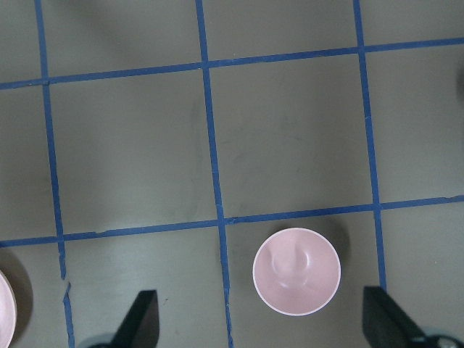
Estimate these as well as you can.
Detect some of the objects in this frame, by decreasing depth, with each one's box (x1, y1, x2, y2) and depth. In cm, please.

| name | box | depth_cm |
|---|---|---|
| pink plate | [253, 228, 341, 316] | 50.3 |
| pink plate | [0, 271, 17, 348] | 49.1 |

